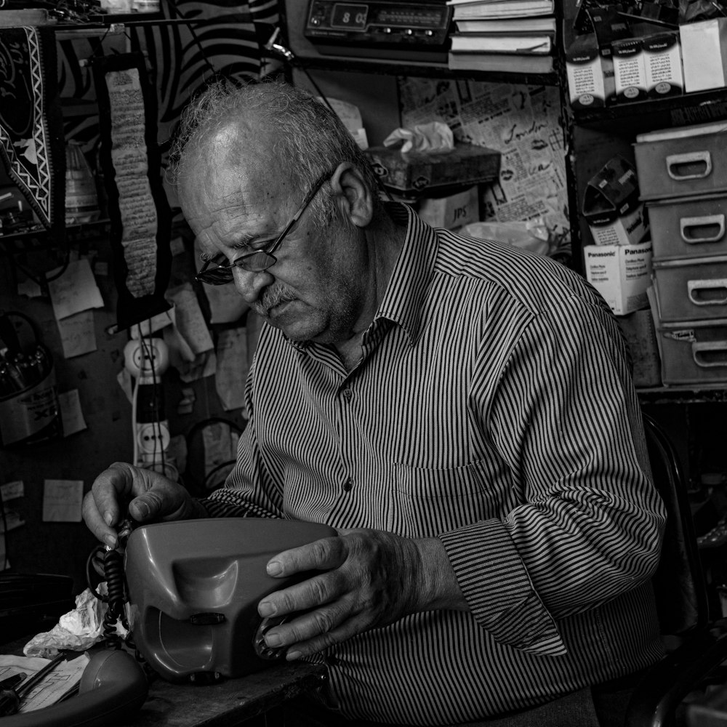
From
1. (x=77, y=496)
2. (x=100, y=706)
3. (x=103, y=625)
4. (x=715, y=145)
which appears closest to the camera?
(x=100, y=706)

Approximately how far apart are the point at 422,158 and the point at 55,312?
114 cm

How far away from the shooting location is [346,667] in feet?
4.89

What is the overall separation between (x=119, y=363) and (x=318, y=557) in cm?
168

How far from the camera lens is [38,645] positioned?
1319mm

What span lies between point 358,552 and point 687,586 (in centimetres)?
63

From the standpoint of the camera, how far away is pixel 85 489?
2596 mm

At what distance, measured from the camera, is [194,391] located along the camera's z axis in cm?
289

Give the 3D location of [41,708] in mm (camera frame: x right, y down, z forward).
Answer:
(-375, 402, 1075)

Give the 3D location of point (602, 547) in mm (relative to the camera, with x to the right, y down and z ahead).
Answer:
(334, 258, 1288)

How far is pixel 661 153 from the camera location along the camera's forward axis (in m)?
2.20

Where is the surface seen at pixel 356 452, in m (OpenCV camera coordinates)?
(-0.01, 0.15, 1.53)

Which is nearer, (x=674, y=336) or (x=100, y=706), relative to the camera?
(x=100, y=706)

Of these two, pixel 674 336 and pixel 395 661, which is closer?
pixel 395 661

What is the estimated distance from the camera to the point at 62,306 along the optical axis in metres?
2.50

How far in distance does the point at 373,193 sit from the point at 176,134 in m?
0.36

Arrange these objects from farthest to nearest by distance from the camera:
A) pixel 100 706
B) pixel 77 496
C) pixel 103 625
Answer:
1. pixel 77 496
2. pixel 103 625
3. pixel 100 706

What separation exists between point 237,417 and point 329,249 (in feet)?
5.50

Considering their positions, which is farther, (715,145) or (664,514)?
(715,145)

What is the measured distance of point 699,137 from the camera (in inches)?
84.2

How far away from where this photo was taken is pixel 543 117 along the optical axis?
2.82 meters

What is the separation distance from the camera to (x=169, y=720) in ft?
3.55

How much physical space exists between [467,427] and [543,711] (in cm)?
44
